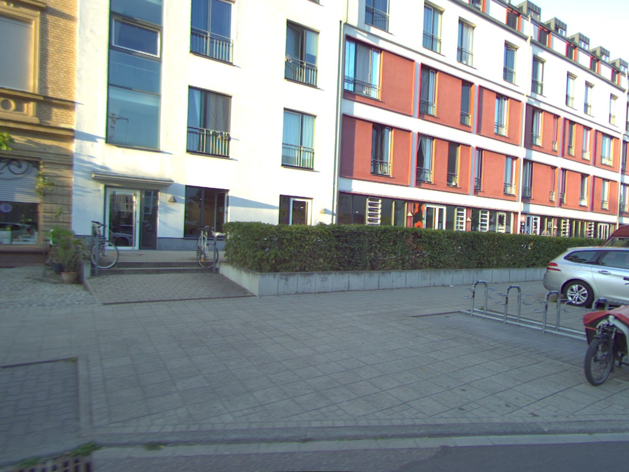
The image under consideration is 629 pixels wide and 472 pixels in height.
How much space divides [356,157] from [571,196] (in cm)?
2087

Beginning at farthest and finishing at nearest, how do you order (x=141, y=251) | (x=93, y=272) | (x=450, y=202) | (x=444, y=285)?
(x=450, y=202) → (x=141, y=251) → (x=444, y=285) → (x=93, y=272)

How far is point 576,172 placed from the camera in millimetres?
29880

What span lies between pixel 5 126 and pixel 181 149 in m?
5.04

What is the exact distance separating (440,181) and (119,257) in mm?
17079

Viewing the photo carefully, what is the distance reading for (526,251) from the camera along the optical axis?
14.5 metres

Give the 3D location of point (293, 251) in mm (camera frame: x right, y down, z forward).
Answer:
(-492, 368, 9289)

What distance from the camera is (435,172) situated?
21539 mm

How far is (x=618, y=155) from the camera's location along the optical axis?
34.0 meters

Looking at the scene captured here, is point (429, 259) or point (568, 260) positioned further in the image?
point (429, 259)

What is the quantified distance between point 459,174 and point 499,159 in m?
4.06

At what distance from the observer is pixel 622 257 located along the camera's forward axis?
27.7 ft

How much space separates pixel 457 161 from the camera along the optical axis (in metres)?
22.4

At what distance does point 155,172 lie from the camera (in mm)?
13770

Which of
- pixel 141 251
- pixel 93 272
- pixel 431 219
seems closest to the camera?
pixel 93 272

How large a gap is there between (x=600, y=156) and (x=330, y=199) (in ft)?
90.6

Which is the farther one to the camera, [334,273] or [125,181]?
[125,181]

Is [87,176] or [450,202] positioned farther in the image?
[450,202]

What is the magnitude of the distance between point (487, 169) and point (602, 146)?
16118 millimetres

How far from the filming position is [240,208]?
15452 mm

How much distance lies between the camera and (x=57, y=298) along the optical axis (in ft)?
23.1

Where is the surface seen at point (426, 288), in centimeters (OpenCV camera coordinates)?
(309, 139, 1063)

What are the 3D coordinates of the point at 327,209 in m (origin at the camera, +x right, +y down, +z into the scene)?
(0.61, -1.16, 17.65)
